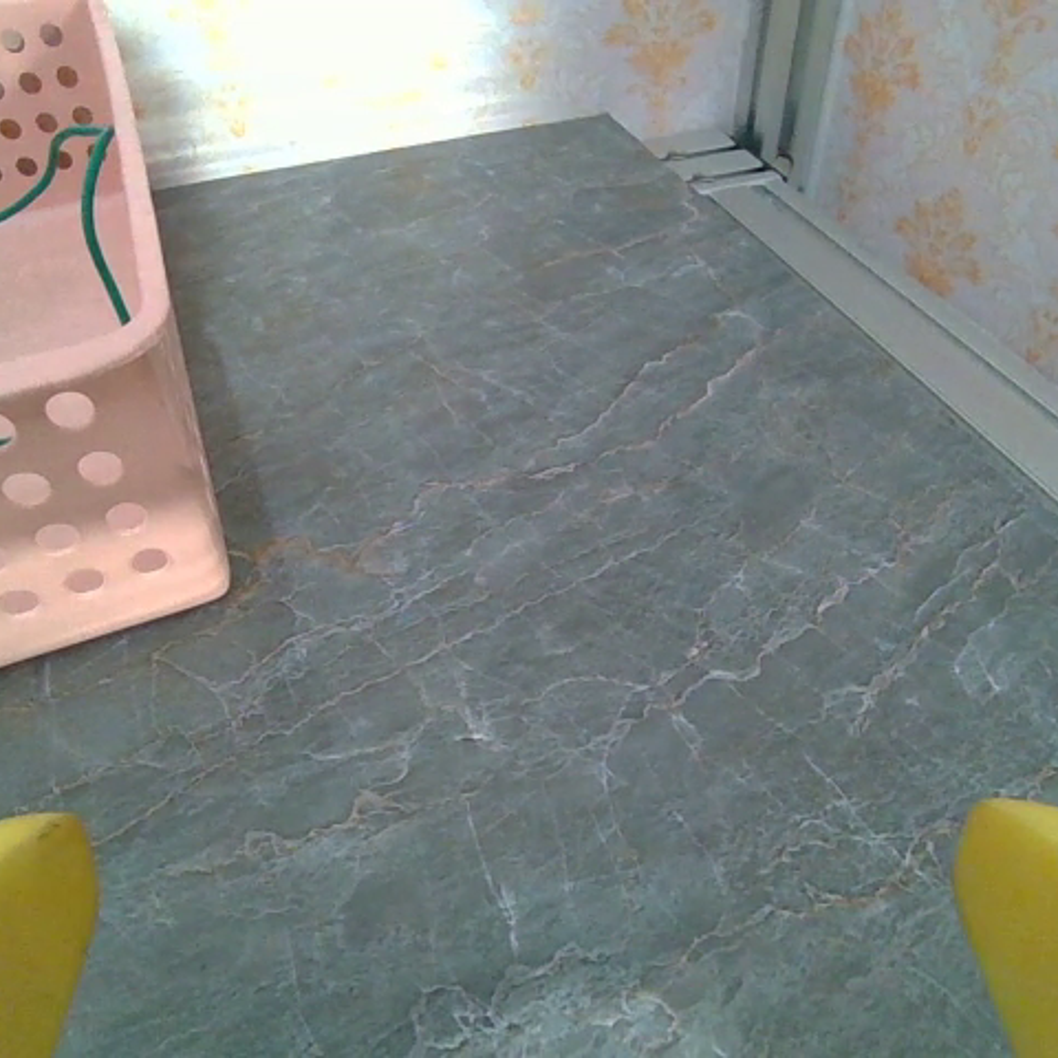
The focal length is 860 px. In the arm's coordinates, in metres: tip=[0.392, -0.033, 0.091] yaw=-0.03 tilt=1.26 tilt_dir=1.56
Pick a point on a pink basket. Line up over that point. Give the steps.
Pink basket: at (12, 563)
Spot straight below the gripper: (546, 1052)
Offset right in the image ≈ -0.112 m
Offset up in the image ≈ 0.084 m
Image right, in the arm's axes = (cos(yaw), sin(yaw)) = (cos(-0.03), sin(-0.03)) = (1.000, -0.030)
Image up, in the arm's axes = (-sin(yaw), cos(yaw)) = (0.030, 1.000)
Move = offset right · image right + offset up · image up = -0.112 · (1.000, -0.030) + 0.084 · (0.030, 1.000) = (-0.109, 0.087) m
Target = tip + move = (0.392, -0.033) + (-0.109, 0.087) = (0.283, 0.054) m
Distance to move = √((-0.109)² + 0.087²) = 0.139 m
Lined up before the move (within 0.02 m)? 0.139 ≥ 0.02, so no
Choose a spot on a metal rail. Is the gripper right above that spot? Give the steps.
Metal rail: at (951, 353)
Spot straight below the gripper: (546, 1052)
Offset right in the image ≈ 0.160 m
Offset up in the image ≈ 0.239 m
Image right, in the arm's axes = (cos(yaw), sin(yaw)) = (cos(-0.03), sin(-0.03)) = (1.000, -0.030)
Image up, in the arm's axes = (-sin(yaw), cos(yaw)) = (0.030, 1.000)
Move = offset right · image right + offset up · image up = 0.160 · (1.000, -0.030) + 0.239 · (0.030, 1.000) = (0.167, 0.234) m
Target = tip + move = (0.392, -0.033) + (0.167, 0.234) = (0.559, 0.201) m
Distance to move = √(0.167² + 0.234²) = 0.287 m
Lined up (within 0.02 m)? 0.287 ≥ 0.02, so no
